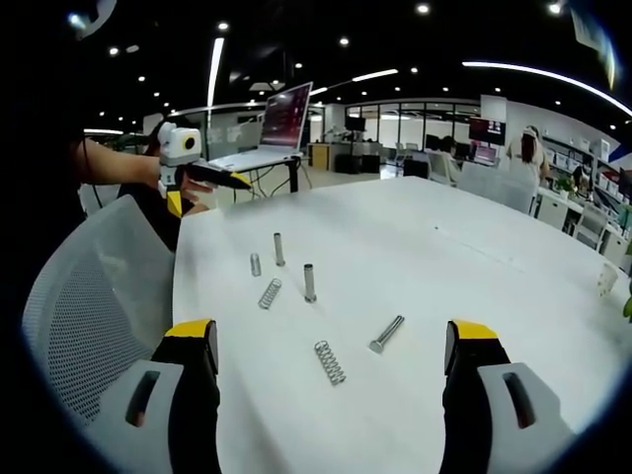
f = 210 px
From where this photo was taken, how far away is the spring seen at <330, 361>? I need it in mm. ~191mm
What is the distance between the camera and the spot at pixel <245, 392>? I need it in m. ~0.150m
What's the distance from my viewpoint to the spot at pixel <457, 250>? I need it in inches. ~15.2in
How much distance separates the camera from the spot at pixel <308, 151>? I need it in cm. ~548.2cm
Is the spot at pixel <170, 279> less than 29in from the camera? yes
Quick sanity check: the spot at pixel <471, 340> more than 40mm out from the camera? yes
